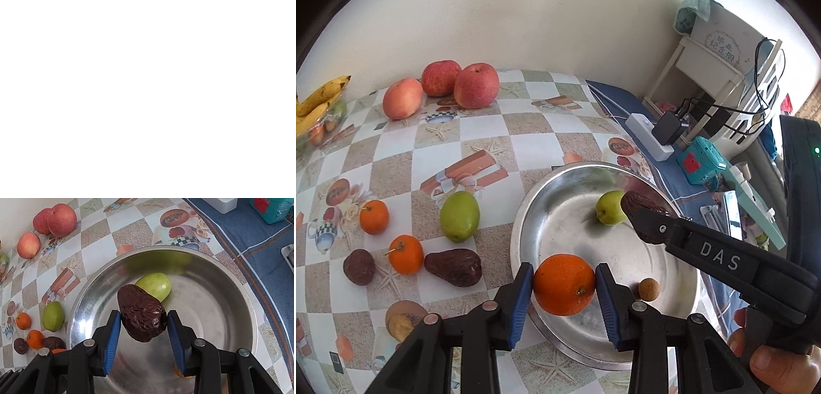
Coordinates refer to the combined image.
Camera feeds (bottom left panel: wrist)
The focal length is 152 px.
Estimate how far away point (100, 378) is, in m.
0.158
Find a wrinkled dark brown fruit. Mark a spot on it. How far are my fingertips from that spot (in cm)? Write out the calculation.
Where the fingertips would meet: pixel (143, 317), depth ≈ 12.9 cm
Wrinkled dark brown fruit: pixel (142, 313), depth ≈ 10.7 cm
Forward = object depth − fingertip depth = 10.7 − 12.9 = -2.2 cm
Right of the fingertips ≈ -0.1 cm
Down from the fingertips ≈ -0.9 cm
Distance = √(forward² + right² + down²) = √((-2.2)² + (-0.1)² + (-0.9)²) = 2.4 cm
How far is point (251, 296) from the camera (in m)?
0.160
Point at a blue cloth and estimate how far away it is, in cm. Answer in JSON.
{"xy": [254, 234], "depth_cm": 19.6}
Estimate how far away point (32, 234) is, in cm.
30.6
